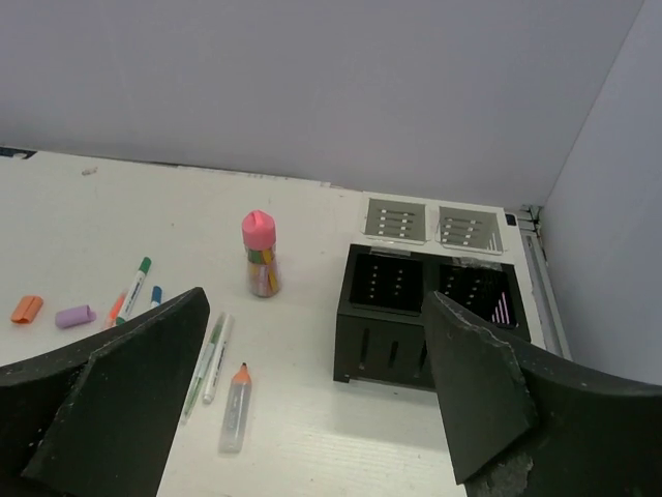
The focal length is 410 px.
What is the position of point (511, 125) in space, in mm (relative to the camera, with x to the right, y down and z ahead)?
(304, -217, 680)

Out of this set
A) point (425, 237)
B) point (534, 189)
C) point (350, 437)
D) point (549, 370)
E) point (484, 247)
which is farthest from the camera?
point (534, 189)

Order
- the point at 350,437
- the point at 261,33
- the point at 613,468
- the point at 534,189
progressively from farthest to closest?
the point at 534,189 → the point at 261,33 → the point at 350,437 → the point at 613,468

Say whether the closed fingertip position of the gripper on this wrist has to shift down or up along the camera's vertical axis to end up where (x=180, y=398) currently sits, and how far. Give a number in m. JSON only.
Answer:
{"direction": "down", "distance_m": 0.028}

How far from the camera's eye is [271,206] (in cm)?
73.5

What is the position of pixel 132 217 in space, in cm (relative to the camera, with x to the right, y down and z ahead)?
(-34.6, -6.4, 70.2)

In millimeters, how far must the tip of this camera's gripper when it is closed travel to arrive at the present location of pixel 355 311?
260

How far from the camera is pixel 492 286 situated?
46.6cm

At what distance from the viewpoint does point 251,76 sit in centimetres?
70.5

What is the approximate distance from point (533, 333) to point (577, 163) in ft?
1.012

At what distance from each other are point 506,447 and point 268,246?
45.3cm

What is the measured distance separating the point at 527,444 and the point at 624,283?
529 mm

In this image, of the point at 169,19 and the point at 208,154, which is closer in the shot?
the point at 169,19

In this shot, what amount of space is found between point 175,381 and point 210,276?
0.506 metres

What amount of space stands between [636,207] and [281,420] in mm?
495

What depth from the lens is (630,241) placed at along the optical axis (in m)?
0.493

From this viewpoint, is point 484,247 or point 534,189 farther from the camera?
point 534,189

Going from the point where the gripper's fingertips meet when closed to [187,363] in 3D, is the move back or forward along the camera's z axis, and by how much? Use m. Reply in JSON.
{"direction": "back", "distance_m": 0.018}

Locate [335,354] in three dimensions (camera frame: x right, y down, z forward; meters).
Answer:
(0.005, 0.111, 0.451)

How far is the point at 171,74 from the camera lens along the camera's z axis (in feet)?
2.386

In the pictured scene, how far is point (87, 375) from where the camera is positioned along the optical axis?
0.077 m

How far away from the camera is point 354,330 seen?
415 millimetres

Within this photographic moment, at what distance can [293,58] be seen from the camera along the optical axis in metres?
0.672

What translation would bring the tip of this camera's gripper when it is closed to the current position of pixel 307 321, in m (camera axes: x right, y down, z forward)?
(-0.026, 0.075, 0.405)

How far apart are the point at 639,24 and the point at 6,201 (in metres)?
1.045

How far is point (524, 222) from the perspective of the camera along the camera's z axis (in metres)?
0.757
